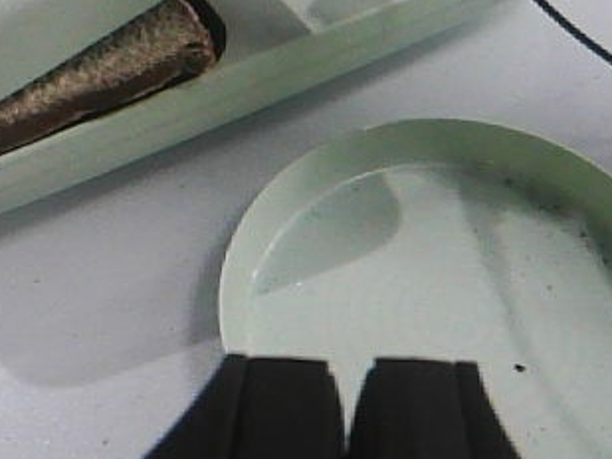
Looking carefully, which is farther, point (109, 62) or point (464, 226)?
point (464, 226)

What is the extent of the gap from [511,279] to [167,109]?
153 millimetres

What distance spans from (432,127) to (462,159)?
0.064 feet

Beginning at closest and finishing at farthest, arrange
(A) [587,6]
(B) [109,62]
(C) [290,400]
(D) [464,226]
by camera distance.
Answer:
(C) [290,400] < (B) [109,62] < (D) [464,226] < (A) [587,6]

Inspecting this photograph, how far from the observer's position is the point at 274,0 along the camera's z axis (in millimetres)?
409

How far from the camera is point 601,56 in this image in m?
0.470

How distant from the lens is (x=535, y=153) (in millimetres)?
415

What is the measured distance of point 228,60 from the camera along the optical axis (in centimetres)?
38.9

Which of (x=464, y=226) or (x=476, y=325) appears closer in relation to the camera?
(x=476, y=325)

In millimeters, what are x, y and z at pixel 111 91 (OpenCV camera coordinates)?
(-71, -51, 360)

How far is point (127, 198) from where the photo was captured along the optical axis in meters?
0.419

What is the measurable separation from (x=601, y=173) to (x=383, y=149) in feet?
0.304

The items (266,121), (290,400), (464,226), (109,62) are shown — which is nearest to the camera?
(290,400)

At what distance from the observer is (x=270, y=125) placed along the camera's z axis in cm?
44.6

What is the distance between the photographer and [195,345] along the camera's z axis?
1.237 ft

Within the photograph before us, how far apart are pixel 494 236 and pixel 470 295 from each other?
0.032 m

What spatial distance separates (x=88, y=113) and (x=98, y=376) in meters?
0.098

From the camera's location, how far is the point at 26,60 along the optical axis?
336 mm

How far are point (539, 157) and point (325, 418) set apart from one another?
0.333 meters

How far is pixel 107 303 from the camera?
38.8cm

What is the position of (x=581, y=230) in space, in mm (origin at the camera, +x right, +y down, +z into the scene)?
(116, 0, 404)

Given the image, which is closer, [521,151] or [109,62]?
[109,62]

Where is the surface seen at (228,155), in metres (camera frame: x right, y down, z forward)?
(-0.034, -0.033, 0.434)
